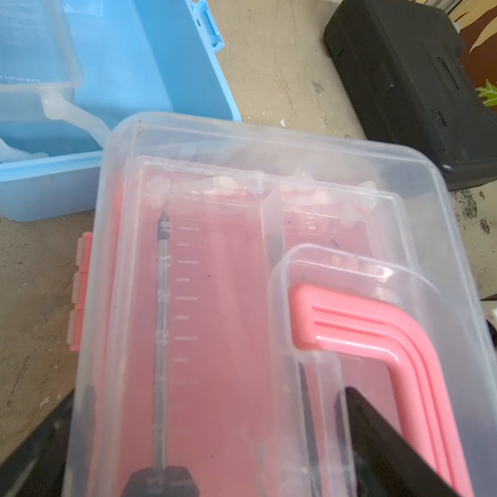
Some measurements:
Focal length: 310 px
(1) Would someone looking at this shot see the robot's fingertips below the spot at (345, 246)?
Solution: Yes.
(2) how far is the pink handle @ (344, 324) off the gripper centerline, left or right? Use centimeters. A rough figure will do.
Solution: Right: 4 cm.
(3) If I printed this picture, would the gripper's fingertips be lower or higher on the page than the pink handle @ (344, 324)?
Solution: Lower.
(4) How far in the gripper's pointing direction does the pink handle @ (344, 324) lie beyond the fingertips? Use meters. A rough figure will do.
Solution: 0.02 m.
